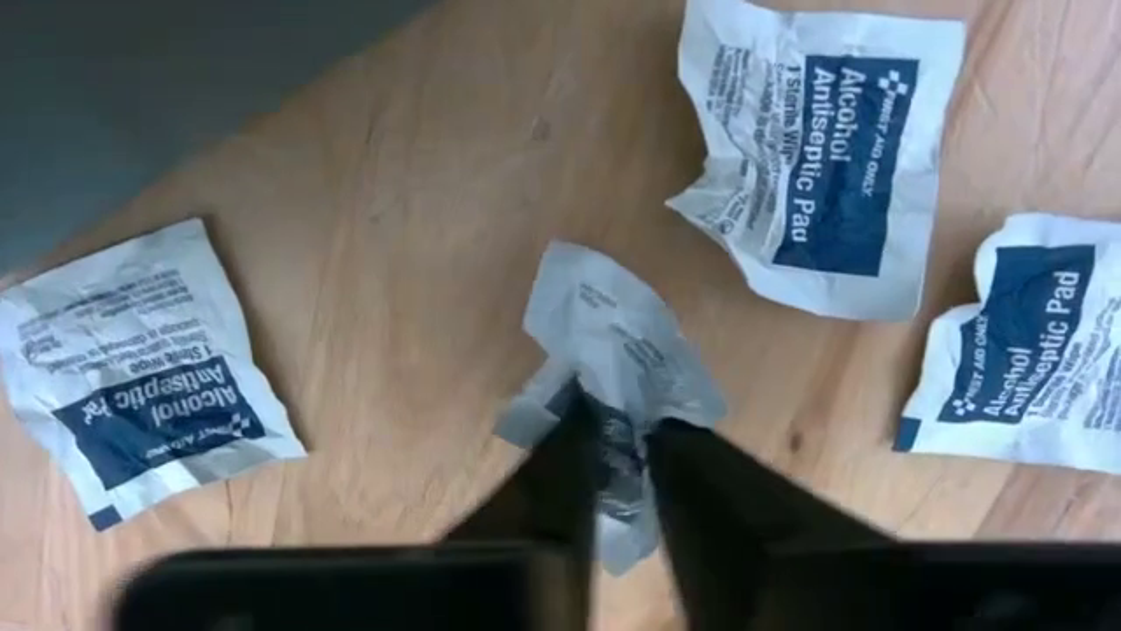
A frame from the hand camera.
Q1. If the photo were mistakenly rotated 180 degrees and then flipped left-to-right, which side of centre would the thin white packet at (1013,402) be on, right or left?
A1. Right

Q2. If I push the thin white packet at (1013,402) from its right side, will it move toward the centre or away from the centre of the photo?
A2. Toward the centre

